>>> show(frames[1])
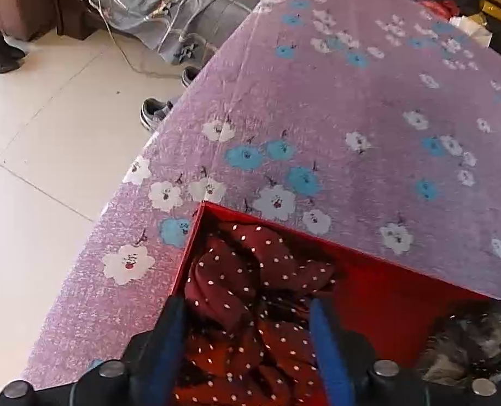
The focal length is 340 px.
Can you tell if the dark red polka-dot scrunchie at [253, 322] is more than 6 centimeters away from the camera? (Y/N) Y
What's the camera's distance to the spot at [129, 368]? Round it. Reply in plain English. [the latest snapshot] Estimated at 7 centimeters.
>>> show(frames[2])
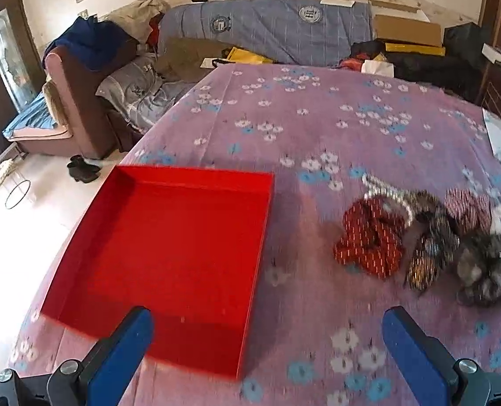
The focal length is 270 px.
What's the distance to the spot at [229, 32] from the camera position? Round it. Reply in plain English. I'd estimate 148 centimeters.
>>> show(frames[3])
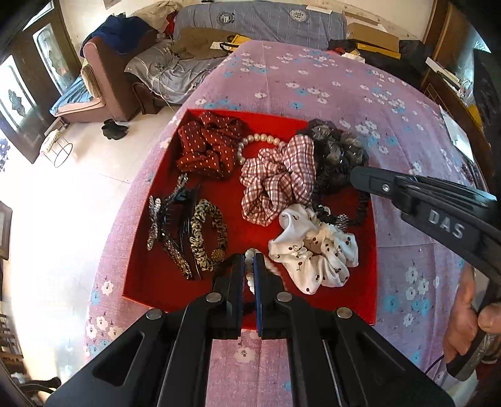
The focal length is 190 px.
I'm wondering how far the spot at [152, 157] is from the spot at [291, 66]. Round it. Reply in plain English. That's roughly 39 centimeters.
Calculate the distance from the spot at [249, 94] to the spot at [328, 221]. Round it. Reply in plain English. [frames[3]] About 27 centimeters apart.
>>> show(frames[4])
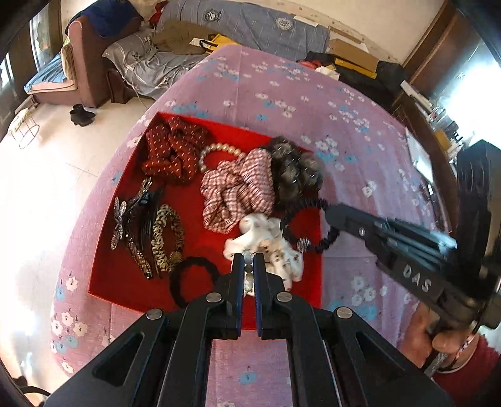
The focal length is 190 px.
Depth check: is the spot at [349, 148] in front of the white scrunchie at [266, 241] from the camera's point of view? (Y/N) N
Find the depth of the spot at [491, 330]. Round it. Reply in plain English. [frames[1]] Its depth is about 14 centimeters.
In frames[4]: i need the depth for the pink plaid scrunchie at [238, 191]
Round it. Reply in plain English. About 20 centimeters.
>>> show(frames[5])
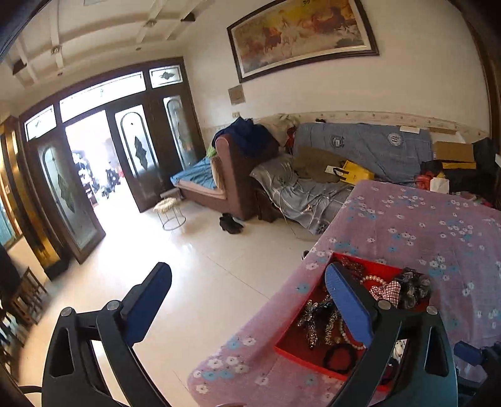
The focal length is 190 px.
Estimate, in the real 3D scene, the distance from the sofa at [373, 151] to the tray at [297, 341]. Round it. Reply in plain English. roughly 165 centimeters
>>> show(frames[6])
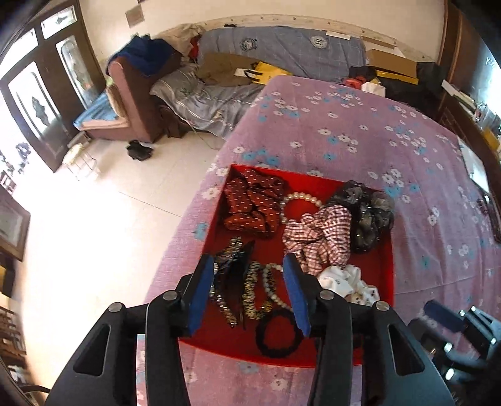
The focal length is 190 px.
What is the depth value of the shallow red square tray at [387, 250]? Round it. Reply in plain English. It's roughly 20 centimeters from the lens.
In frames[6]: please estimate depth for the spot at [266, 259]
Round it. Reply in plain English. Depth: 23 centimeters.
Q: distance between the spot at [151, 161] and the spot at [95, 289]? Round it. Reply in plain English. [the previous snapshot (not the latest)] The distance is about 229 centimeters.
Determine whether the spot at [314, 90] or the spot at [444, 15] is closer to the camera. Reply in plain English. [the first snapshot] The spot at [314, 90] is closest.
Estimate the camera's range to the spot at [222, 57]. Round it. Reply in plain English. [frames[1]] Depth: 26 centimeters.
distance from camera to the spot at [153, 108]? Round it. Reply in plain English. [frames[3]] Approximately 136 centimeters.
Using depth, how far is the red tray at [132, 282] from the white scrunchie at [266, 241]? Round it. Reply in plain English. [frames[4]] The distance is about 15 centimeters.
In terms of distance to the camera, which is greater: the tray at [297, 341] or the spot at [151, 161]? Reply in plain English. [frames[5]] It would be the spot at [151, 161].
